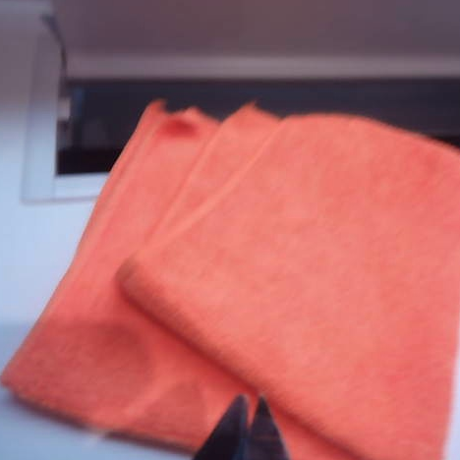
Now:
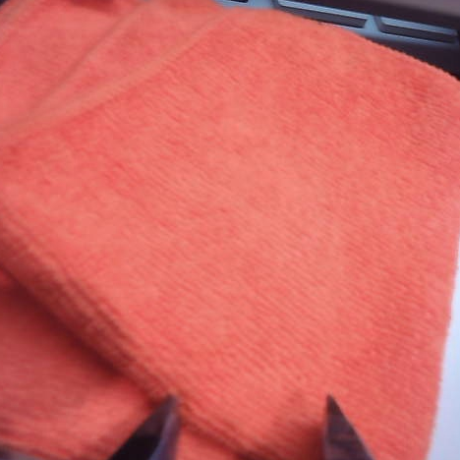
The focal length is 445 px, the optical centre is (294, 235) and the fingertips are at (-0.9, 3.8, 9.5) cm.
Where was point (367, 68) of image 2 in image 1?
[386, 152]
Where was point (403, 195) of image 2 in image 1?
[421, 250]
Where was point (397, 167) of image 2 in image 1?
[415, 228]
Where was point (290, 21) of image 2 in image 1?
[325, 124]
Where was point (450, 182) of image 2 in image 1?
[457, 236]
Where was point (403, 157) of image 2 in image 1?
[419, 220]
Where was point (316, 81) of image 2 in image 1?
[349, 168]
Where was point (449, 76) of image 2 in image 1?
[454, 149]
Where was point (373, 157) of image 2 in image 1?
[395, 223]
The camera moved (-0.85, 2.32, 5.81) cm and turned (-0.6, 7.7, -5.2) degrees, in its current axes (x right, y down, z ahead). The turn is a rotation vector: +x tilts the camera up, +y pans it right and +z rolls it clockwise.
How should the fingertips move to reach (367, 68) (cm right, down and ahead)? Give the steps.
Match in image 1: (386, 152)
Lens distortion: small
Without the rotation = (386, 152) rotated by (0.6, -7.7, 5.2) degrees = (332, 155)
Shift in y = 155 - 68 = 87 px
Pixels from centre = 155 - 235 = -80 px
Depth = (focal length * move down - pixels from centre * move ahead) / shift = (445 * 2.32 - (-80) * 5.81) / 87 = (1032.4 - (-464.8)) / 87 = 1497.2 / 87 = 17.2 cm
Right of the camera = (x - centre x) * depth / focal length = (367 - 294) * 17.2 / 445 = 2.8 cm
Down from the camera = (y - centre y) * depth / focal length = (68 - 235) * 17.2 / 445 = -6.5 cm
Offset = (right, down, depth) - fingertips = (2.8, -6.5, 17.2) - (-0.9, 3.8, 9.5) = (3.7, -10.3, 7.7) cm
Would the fingertips close on that exact spot? no
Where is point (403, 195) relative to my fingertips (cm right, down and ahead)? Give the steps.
Match in image 1: (421, 250)
Lens distortion: small
Without the rotation = (421, 250) rotated by (0.6, -7.7, 5.2) degrees = (357, 253)
Shift in y = 253 - 195 = 58 px
Pixels from centre = 253 - 235 = 18 px
Depth = (focal length * move down - pixels from centre * move ahead) / shift = (445 * 2.32 - 18 * 5.81) / 58 = (1032.4 - 104.58) / 58 = 927.82 / 58 = 16.0 cm
Right of the camera = (x - centre x) * depth / focal length = (403 - 294) * 16.0 / 445 = 3.9 cm
Down from the camera = (y - centre y) * depth / focal length = (195 - 235) * 16.0 / 445 = -1.4 cm
Offset = (right, down, depth) - fingertips = (3.9, -1.4, 16.0) - (-0.9, 3.8, 9.5) = (4.8, -5.2, 6.5) cm
Would the fingertips close on that exact spot? no
